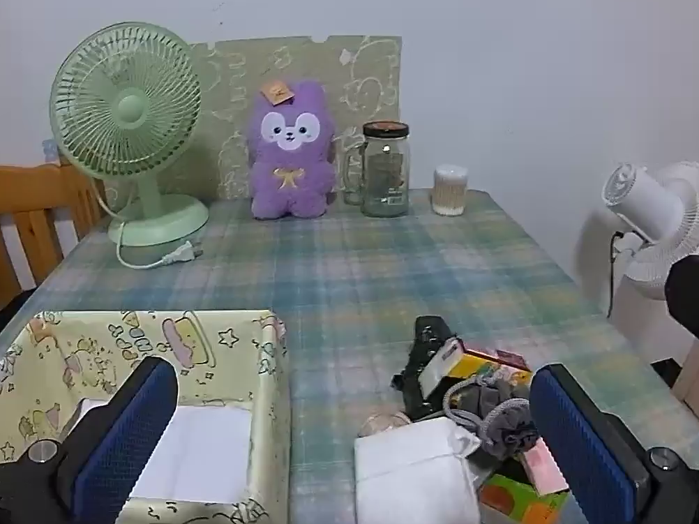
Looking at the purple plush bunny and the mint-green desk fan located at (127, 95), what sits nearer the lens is the mint-green desk fan.
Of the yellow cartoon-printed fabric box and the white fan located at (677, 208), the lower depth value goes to the yellow cartoon-printed fabric box.
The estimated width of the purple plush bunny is 12.7 centimeters.
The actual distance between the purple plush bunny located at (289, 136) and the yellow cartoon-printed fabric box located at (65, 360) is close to 46.4 centimeters.
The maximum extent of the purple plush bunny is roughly 18.3 centimeters.
